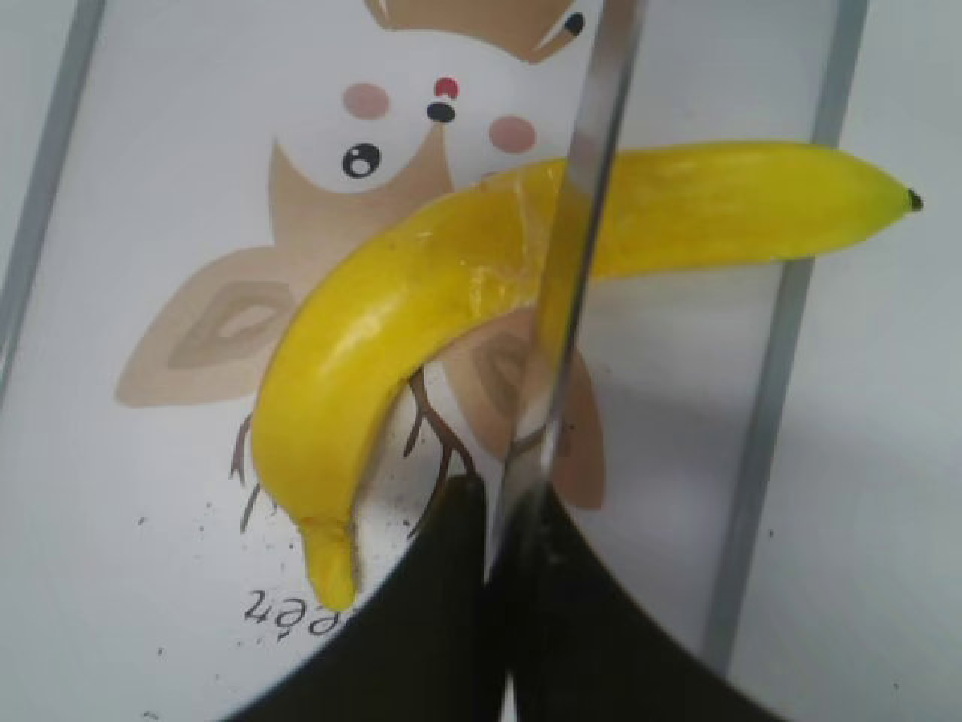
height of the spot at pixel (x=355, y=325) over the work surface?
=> ~0.033 metres
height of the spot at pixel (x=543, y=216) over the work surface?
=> ~0.031 metres
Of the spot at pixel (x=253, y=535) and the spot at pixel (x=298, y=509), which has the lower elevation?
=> The spot at pixel (x=253, y=535)
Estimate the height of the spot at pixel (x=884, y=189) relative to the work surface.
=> ~0.030 metres
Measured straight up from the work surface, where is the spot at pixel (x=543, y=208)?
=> ~0.031 metres
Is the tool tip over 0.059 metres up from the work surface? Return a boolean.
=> True
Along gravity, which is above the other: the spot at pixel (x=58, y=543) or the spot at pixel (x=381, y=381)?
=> The spot at pixel (x=381, y=381)
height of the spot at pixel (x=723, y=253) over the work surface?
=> ~0.028 metres
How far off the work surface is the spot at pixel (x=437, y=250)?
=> ~0.034 metres
